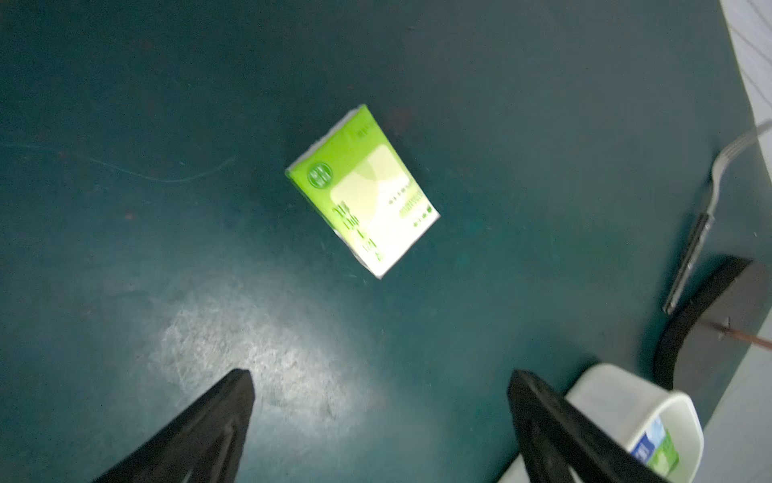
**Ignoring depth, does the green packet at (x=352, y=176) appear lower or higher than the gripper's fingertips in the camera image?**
In the camera image, the green packet at (x=352, y=176) appears higher than the gripper's fingertips.

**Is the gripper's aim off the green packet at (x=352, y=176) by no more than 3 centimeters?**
No.

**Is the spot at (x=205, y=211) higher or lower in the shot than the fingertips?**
In the shot, the spot at (x=205, y=211) appears higher than the fingertips.

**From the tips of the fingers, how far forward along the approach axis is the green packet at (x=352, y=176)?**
The green packet at (x=352, y=176): 75 millimeters.

